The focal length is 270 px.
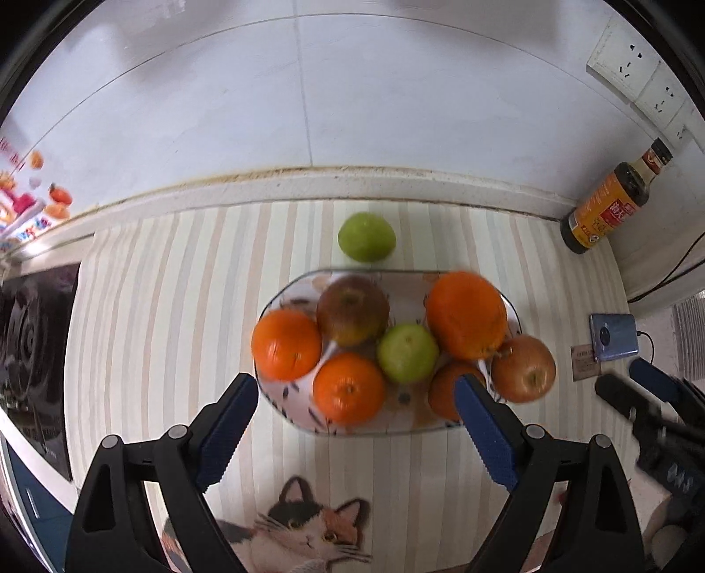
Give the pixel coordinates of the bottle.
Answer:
(610, 203)

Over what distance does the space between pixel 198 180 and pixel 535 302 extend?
1.531ft

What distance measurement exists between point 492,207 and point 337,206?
221 millimetres

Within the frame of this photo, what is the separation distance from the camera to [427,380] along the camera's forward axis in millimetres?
256

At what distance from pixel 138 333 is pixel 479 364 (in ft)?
1.295

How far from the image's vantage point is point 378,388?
0.214 meters

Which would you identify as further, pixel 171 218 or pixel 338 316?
pixel 171 218

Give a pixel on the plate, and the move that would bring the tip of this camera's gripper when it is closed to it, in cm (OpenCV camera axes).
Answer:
(282,397), offset (-6.7, 5.6, 10.3)

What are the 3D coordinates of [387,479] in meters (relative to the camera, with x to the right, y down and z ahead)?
(0.033, 0.183, 0.230)

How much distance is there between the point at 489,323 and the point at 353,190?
0.729 ft

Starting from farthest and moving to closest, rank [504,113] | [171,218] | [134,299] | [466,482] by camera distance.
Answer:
[171,218], [134,299], [466,482], [504,113]

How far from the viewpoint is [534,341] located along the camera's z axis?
19.6 centimetres

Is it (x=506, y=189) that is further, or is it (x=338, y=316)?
(x=506, y=189)

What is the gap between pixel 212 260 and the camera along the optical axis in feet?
0.978

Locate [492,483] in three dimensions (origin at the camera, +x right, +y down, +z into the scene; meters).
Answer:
(0.157, 0.210, 0.226)

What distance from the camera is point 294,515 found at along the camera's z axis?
0.212 meters

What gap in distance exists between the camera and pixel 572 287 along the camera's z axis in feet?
1.000

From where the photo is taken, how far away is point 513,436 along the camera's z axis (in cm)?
6.6

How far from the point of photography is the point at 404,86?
0.184 m
